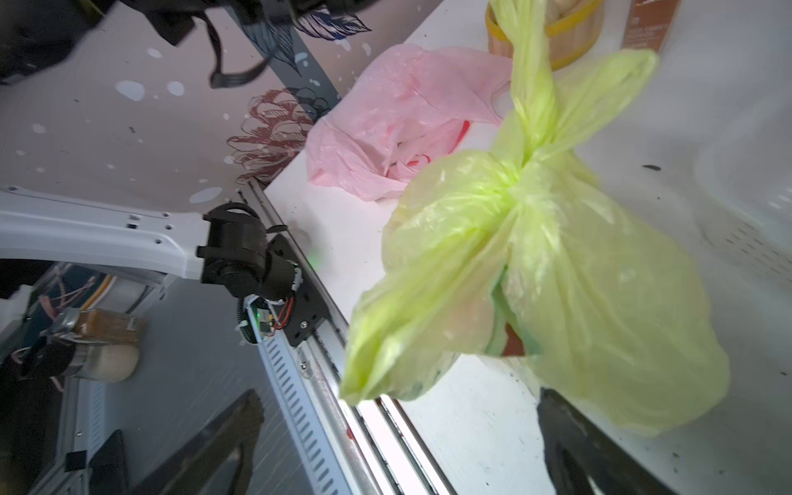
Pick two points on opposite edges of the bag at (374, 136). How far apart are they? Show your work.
Real size ≈ 36.6 cm
Opposite edges: (311, 182), (489, 53)
Size in the image = √((489 − 311)² + (182 − 53)²) = 220 px
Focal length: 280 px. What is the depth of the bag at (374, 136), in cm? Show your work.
Distance = focal length × real size / size in the image = 280 × 36.6 / 220 = 46.6 cm
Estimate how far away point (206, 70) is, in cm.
50.1
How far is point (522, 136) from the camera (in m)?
0.128
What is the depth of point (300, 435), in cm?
34.9
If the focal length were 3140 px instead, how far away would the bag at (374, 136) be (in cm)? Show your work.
Distance = focal length × real size / size in the image = 3140 × 36.6 / 220 = 522.4 cm
